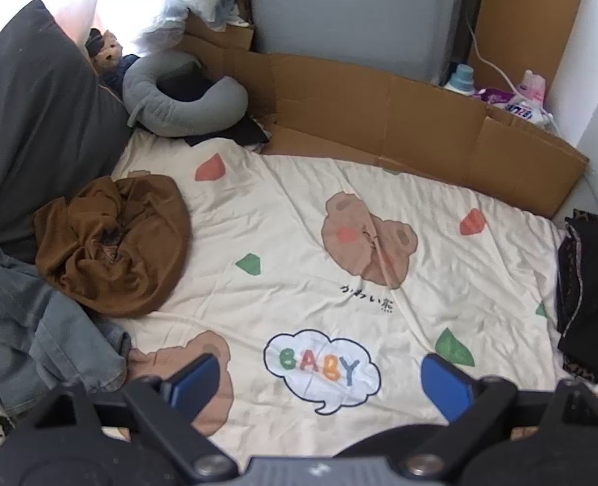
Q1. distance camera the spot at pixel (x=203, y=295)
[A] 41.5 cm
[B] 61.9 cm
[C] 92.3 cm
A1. B

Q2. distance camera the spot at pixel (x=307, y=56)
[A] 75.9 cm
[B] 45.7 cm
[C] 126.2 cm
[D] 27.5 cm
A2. A

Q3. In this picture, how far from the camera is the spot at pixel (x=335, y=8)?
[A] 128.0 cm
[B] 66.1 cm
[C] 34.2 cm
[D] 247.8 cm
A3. B

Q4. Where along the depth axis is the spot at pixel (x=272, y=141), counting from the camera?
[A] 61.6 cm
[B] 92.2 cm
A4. B

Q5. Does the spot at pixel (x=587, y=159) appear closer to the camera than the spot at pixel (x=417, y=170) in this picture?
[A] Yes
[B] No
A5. A

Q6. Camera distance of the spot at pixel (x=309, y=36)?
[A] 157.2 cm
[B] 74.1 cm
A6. B

